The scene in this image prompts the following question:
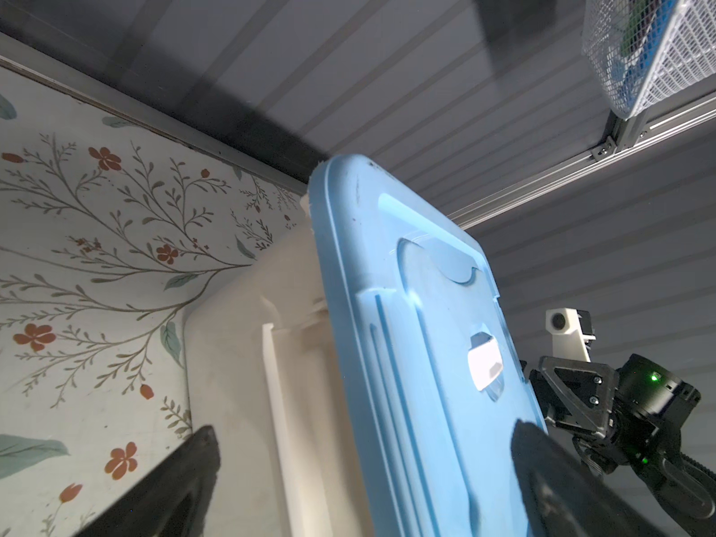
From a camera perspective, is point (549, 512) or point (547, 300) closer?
point (549, 512)

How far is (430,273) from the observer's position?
175 millimetres

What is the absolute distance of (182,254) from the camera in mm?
252

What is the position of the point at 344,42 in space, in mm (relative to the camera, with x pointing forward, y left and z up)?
(284, 12, 198)

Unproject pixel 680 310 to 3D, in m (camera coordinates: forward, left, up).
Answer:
(0.513, -0.569, -0.069)

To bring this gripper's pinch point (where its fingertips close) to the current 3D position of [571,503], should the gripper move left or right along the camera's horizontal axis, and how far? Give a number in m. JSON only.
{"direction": "right", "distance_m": 0.047}

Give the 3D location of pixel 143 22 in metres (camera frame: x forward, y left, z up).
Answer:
(0.235, 0.163, 0.176)

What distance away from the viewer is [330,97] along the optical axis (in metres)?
0.337

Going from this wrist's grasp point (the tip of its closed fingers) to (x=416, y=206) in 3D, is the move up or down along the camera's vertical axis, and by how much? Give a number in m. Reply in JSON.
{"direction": "up", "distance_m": 0.086}

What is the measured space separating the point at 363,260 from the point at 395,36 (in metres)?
0.269

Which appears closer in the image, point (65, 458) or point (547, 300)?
point (65, 458)

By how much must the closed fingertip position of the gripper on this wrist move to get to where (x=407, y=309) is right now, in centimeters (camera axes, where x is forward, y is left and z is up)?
(4.3, -2.1, 3.4)

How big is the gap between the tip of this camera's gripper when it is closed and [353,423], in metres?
0.012

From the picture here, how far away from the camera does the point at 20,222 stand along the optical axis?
0.590 feet

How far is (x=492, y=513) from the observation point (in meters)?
0.139

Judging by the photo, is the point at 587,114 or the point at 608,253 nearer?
the point at 587,114

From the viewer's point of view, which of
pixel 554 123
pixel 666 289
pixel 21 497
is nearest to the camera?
pixel 21 497

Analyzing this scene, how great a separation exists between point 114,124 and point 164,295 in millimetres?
133

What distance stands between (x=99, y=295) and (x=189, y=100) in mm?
200

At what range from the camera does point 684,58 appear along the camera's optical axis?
0.205 meters

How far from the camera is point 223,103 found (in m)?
0.314

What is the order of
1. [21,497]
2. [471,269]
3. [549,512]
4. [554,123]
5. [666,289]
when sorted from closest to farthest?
1. [549,512]
2. [21,497]
3. [471,269]
4. [554,123]
5. [666,289]

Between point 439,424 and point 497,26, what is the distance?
0.356 m

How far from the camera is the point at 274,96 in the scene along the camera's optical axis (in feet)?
1.050

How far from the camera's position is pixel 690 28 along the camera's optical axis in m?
0.182

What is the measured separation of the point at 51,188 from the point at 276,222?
19.1 cm

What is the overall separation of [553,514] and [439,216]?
6.60 inches
